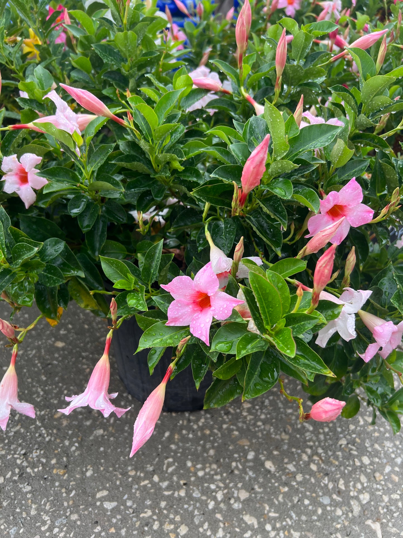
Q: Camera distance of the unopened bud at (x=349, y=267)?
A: ~595 millimetres
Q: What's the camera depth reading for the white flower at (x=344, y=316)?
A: ~574 millimetres
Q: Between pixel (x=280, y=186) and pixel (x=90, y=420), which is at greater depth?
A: pixel (x=90, y=420)
